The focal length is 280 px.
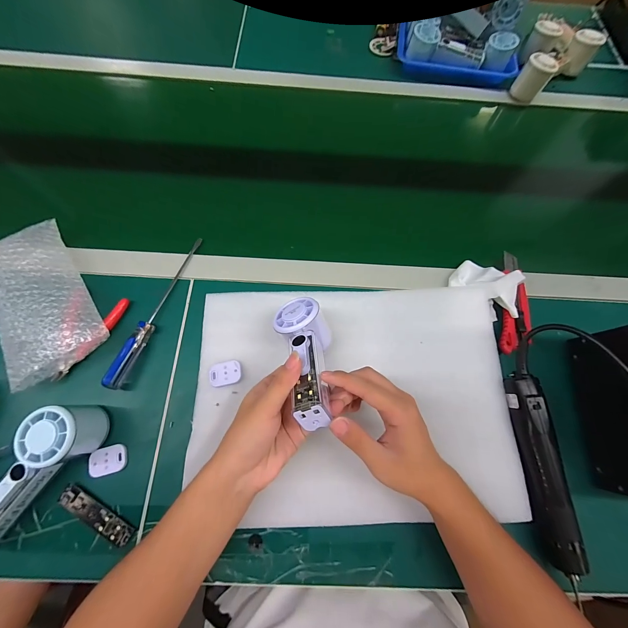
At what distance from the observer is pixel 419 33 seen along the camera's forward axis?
1.850 feet

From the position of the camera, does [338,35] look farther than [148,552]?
Yes

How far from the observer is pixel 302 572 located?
29.9 cm

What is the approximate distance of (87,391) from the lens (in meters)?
0.354

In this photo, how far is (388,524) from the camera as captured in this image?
1.031ft

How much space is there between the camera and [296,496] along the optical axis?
0.317 metres

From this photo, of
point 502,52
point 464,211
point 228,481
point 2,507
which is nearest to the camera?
point 228,481

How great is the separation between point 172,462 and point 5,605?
0.462 m

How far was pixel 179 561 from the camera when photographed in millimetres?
244

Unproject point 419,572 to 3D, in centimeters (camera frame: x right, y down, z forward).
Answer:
(11.3, 27.7, 29.8)

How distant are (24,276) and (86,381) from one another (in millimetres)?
155

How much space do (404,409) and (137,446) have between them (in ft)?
1.022

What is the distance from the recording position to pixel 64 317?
34.0 centimetres

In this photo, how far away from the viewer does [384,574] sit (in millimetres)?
299

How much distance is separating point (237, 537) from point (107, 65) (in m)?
1.149

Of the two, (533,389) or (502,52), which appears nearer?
(533,389)

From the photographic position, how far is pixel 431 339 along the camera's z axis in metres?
0.368

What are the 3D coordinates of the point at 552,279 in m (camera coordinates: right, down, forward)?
(0.437, -0.064, 0.510)

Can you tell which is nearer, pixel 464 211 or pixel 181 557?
pixel 181 557

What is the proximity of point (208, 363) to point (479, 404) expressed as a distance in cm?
34.2

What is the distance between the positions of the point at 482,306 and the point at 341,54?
680 mm

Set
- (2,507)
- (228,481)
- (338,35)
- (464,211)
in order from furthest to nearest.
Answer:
(464,211), (338,35), (2,507), (228,481)

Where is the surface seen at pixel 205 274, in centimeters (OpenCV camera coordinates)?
(-16.0, -5.7, 40.8)
